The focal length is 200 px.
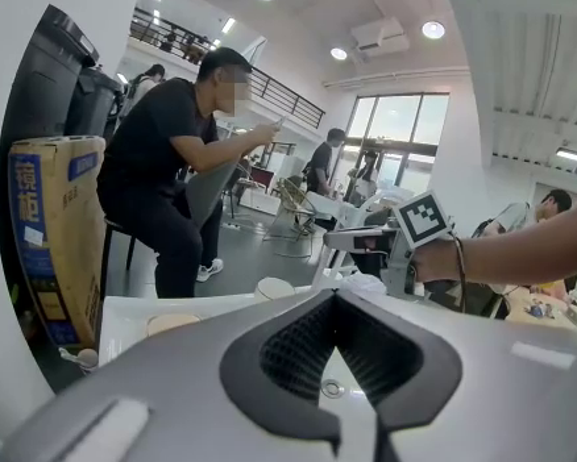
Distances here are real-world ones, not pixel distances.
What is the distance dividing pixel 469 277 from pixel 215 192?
78.9cm

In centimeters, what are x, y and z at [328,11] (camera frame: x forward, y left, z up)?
(327.4, -69.1, 574.7)

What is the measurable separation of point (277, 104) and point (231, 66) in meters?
5.688

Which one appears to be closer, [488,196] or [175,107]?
[175,107]

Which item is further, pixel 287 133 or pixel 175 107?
pixel 287 133

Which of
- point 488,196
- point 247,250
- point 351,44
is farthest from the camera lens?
point 351,44

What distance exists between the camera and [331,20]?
356.4 cm

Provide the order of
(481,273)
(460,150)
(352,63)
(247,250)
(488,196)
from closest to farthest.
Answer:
(481,273), (247,250), (488,196), (460,150), (352,63)

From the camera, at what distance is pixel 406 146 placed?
4.343 meters

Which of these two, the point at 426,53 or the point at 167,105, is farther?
the point at 426,53

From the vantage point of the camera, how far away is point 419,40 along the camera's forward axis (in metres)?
2.903

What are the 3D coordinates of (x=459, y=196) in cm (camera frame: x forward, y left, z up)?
(322.6, -362.1, 62.4)

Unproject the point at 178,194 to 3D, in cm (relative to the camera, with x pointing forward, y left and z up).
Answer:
(72.7, 41.7, 12.5)

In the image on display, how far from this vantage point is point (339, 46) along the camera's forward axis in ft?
14.678

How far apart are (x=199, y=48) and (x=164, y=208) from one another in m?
5.980

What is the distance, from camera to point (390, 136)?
15.456 ft

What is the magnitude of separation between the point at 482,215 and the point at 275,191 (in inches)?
178.98

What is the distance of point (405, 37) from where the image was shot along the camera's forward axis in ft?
9.651

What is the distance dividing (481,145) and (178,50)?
6.949 metres

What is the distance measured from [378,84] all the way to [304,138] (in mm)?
3059

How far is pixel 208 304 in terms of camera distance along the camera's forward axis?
0.398 metres

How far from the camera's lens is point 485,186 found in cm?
277.7

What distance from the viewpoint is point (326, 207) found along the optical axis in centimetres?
207.1
